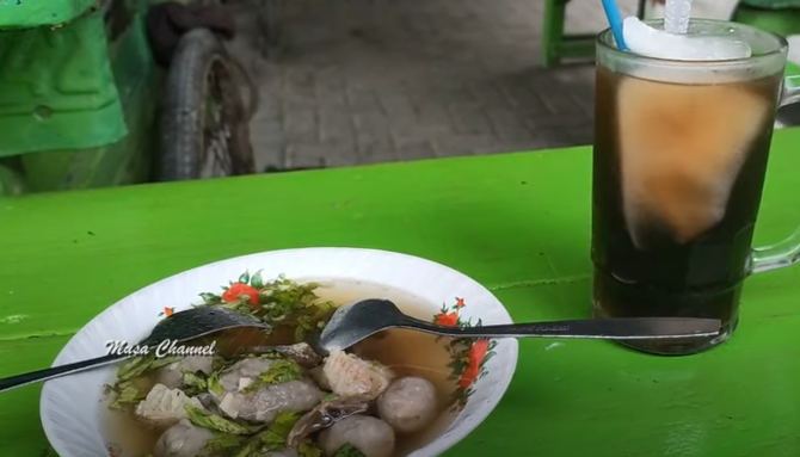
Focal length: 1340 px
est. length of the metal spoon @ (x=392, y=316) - 18.4 centimeters.
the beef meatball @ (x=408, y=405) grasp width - 2.6 centimeters.
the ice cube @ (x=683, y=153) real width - 5.6 centimeters.
